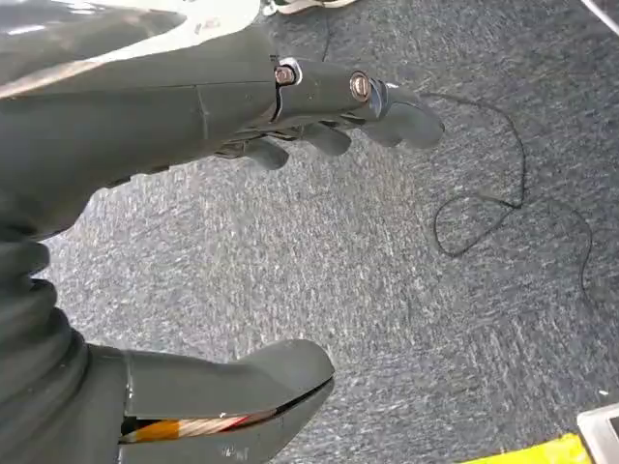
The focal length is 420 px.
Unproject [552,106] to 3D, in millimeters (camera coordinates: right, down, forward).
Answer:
(388, -200, 636)

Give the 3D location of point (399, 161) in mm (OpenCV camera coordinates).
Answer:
(162, -125, 734)

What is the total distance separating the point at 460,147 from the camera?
68.9cm

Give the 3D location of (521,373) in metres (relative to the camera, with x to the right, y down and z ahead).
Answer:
(0.286, 0.191, 0.535)

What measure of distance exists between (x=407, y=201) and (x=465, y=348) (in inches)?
10.13

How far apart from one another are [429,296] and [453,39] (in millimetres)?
492

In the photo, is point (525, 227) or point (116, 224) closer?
point (525, 227)

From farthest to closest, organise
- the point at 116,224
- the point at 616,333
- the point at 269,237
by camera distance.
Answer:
the point at 116,224 > the point at 269,237 > the point at 616,333

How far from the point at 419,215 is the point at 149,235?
62.0cm

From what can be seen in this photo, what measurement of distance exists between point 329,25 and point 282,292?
23.86 inches

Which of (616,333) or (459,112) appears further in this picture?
(459,112)

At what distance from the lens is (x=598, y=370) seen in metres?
0.494

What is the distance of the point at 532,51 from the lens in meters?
0.685

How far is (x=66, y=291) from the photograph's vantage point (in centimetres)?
104.6

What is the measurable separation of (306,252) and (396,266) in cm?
17.4

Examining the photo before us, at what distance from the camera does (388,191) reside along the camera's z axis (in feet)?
2.378

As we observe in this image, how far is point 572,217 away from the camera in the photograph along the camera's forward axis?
0.568 m

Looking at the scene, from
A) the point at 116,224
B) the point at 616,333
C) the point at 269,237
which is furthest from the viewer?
the point at 116,224

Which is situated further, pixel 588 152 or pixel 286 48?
pixel 286 48

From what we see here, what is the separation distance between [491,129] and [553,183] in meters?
0.139

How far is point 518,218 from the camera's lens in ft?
1.979

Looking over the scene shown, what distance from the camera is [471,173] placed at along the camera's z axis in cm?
66.3

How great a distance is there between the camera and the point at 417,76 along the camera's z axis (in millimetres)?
779
